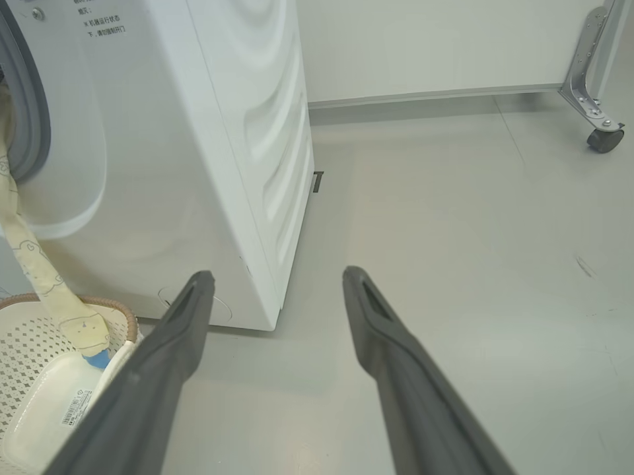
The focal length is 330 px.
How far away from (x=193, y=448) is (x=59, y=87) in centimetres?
44.3

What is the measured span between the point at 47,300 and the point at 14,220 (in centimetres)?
11.0

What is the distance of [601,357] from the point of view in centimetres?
45.7

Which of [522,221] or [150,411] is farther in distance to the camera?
[522,221]

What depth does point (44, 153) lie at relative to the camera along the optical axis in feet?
0.990

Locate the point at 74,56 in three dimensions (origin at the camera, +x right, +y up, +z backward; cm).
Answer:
(-18.2, 13.7, -22.2)

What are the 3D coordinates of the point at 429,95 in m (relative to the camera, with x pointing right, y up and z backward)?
(0.270, 0.342, -0.813)

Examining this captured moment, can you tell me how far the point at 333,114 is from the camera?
36.97 inches

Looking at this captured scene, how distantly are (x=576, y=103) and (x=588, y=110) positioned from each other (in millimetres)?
35

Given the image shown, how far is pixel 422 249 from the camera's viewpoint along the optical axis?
23.68 inches

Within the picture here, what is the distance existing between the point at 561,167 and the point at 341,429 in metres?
0.675

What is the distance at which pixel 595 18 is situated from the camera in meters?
0.709

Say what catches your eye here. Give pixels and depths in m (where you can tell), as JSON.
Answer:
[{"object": "castor", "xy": [604, 138], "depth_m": 0.709}, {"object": "washer", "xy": [228, 131], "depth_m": 0.296}, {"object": "label", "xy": [79, 409]}, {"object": "grey gasket", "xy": [34, 105], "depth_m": 0.258}]

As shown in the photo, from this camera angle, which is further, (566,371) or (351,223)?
(351,223)

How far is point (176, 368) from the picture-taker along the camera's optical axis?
0.074 m

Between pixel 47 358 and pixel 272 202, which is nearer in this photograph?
pixel 272 202

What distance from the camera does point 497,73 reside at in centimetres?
78.4

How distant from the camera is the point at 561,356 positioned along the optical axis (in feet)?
1.517
